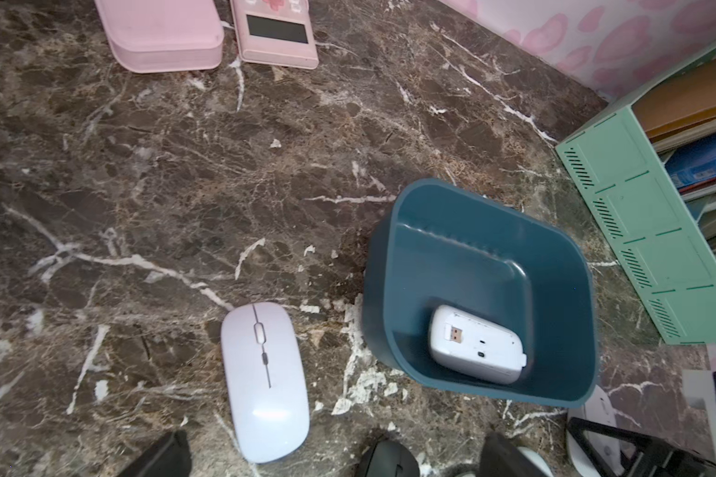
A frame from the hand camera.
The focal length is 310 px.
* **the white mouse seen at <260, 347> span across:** 5.6 cm
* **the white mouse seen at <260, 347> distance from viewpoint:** 23.3 cm
